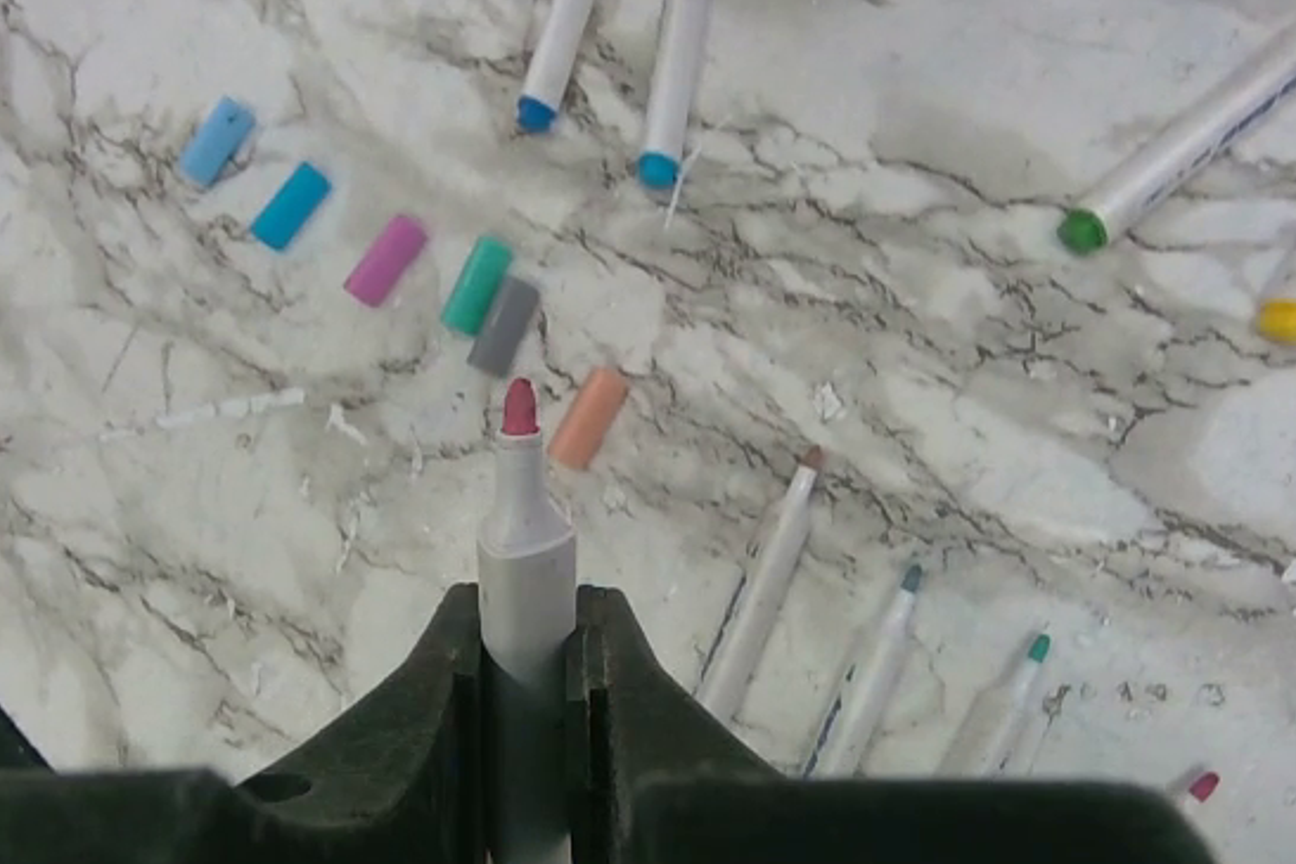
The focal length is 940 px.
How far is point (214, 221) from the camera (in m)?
0.335
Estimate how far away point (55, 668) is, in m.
0.347
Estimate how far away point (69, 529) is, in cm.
34.8
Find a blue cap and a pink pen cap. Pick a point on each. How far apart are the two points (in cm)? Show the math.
Blue cap: at (534, 117), depth: about 29.0 cm
Pink pen cap: at (396, 247), depth: about 30.3 cm
Offset in the image plane: about 5.9 cm
Depth offset = 30.3 - 29.0 = 1.3 cm
Total distance = sqrt(offset in the image plane^2 + depth offset^2) = sqrt(5.9^2 + 1.3^2) = 6.0 cm
